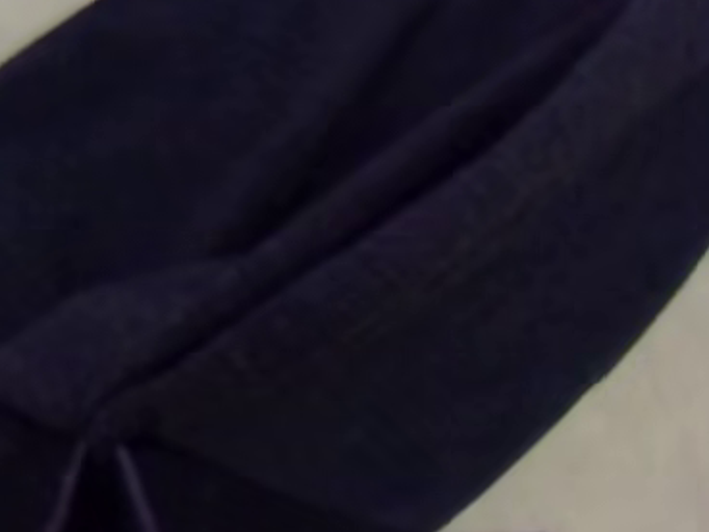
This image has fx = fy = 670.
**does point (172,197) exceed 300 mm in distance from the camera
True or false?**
False

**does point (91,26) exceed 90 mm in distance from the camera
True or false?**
True

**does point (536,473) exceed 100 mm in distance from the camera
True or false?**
True

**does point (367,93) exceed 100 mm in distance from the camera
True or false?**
True

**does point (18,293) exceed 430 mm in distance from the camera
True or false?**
False

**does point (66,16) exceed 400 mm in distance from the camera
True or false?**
False

